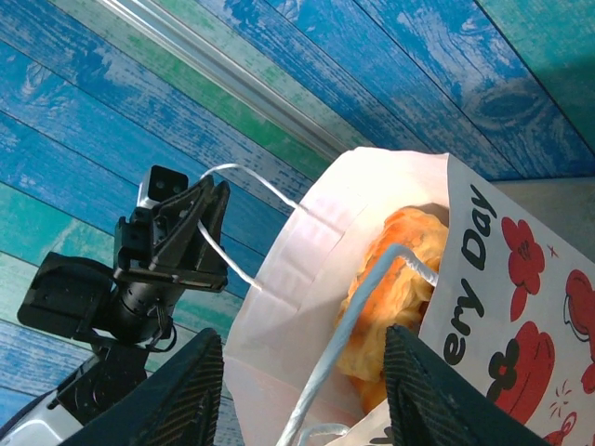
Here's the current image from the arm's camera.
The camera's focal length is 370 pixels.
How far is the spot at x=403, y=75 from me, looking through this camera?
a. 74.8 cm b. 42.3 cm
b. 42.3 cm
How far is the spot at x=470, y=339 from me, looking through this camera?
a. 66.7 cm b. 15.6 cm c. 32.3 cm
b. 15.6 cm
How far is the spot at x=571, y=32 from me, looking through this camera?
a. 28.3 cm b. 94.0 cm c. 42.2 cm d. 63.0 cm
a. 28.3 cm
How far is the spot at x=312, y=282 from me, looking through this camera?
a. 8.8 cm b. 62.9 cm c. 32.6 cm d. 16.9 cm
c. 32.6 cm
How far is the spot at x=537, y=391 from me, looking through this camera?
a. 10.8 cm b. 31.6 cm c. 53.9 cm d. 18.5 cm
d. 18.5 cm
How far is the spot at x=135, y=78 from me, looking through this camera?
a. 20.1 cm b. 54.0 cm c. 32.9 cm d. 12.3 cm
b. 54.0 cm
